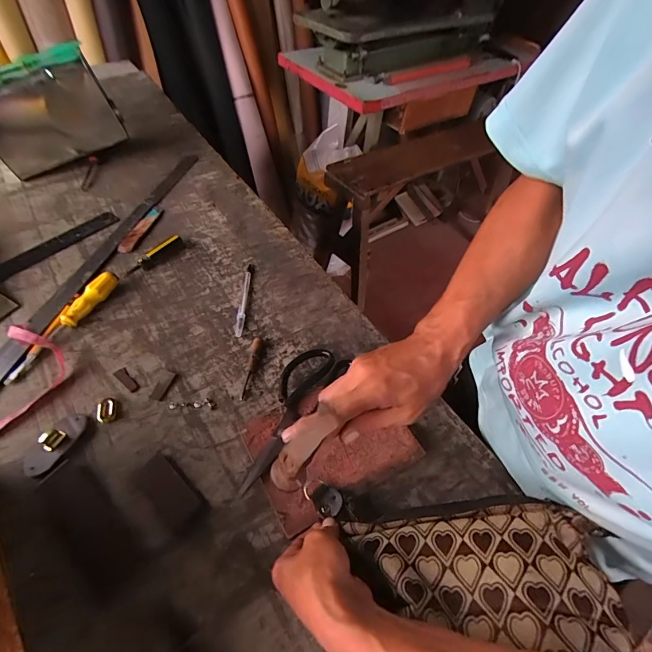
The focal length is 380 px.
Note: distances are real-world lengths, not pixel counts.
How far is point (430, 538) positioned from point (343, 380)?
159 mm

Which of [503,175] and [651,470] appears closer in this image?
[651,470]

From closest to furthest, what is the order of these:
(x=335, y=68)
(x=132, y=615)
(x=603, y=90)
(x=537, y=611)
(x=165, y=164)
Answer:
(x=603, y=90) → (x=537, y=611) → (x=132, y=615) → (x=165, y=164) → (x=335, y=68)

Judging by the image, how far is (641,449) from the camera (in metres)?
0.220

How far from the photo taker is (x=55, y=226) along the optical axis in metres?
0.727

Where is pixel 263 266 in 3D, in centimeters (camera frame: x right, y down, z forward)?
(-11.0, -10.5, 66.9)

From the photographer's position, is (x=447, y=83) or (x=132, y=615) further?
(x=447, y=83)

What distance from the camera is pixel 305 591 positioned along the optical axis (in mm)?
288

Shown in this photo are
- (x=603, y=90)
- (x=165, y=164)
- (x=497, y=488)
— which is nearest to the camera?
(x=603, y=90)

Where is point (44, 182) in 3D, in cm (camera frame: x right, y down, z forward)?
(-58.9, -30.0, 79.9)

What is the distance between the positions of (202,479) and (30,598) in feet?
0.600

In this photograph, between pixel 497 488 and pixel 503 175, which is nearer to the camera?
pixel 497 488

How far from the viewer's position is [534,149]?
1.076 ft

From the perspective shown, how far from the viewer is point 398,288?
203.9 centimetres

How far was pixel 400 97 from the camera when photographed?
134.4cm

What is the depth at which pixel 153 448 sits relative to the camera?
18.34 inches

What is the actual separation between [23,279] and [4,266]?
5.2cm

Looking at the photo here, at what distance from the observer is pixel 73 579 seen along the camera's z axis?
385mm

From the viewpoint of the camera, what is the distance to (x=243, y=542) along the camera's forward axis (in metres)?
0.406

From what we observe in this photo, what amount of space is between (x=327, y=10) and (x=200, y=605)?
1.619 metres

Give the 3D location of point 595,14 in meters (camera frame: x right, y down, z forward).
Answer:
(0.195, -0.226, 0.277)

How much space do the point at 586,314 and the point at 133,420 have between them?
1.649 ft

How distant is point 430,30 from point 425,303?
1.190 metres
